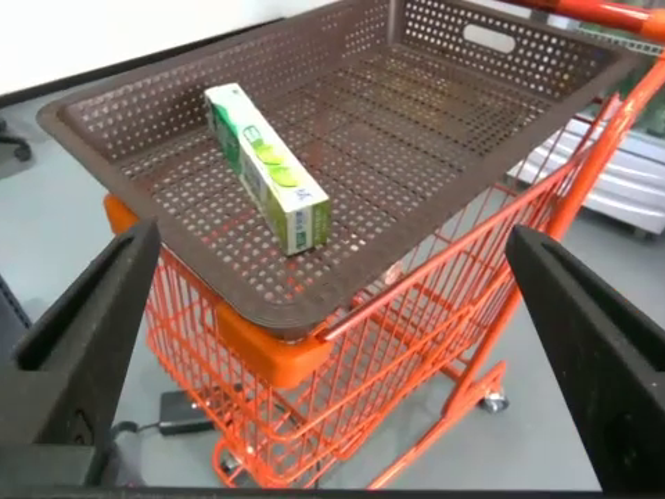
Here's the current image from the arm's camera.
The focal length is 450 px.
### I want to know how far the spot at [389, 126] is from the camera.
around 49.0 cm

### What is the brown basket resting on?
An orange wire shopping cart

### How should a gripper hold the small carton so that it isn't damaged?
Gently, across its narrow sides

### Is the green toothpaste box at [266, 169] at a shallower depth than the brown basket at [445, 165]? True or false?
true

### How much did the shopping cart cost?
Can't tell from the photo

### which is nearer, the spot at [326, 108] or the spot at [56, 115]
the spot at [56, 115]

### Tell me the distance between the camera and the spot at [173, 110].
around 48.7 cm

